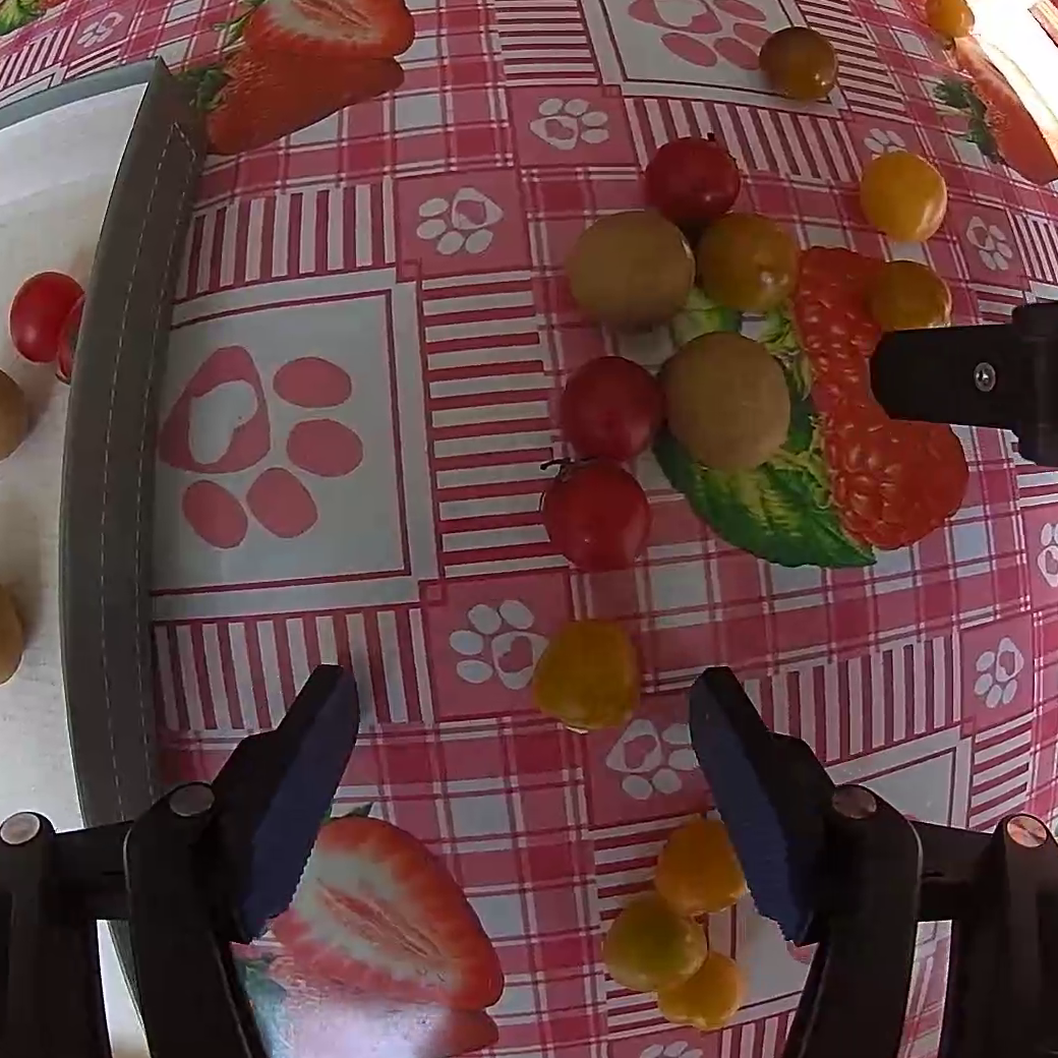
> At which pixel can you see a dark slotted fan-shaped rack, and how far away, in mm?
not in view
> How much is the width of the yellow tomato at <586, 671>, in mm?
20 mm
